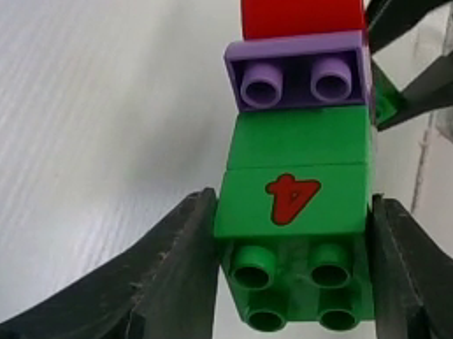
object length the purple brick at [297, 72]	33 millimetres
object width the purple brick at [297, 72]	17 millimetres
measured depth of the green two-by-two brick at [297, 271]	143 millimetres
